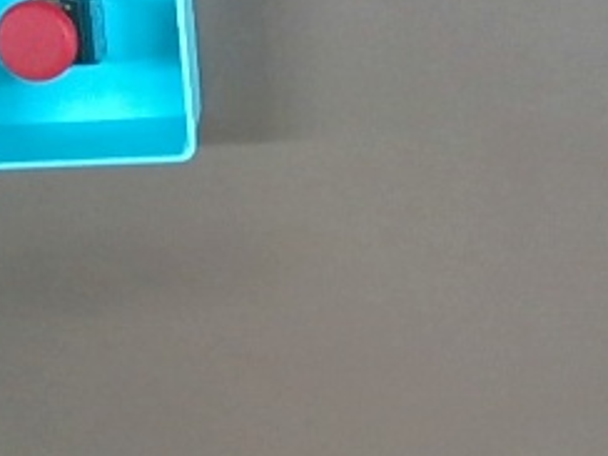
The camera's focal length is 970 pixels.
[request] What's the red button's width?
[reply] Side to side, the width of the red button is about 3.7 centimetres.
[request] So how far away from us is the red button in this picture?
[reply] The red button has a depth from the camera of 44.9 centimetres.
